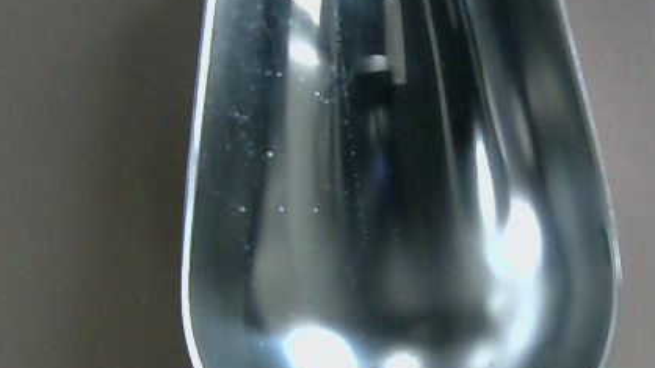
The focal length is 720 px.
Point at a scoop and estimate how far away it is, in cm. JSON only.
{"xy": [400, 248], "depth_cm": 15.9}
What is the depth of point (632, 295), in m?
0.201
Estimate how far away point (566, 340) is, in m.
0.158
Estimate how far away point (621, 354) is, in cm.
20.5
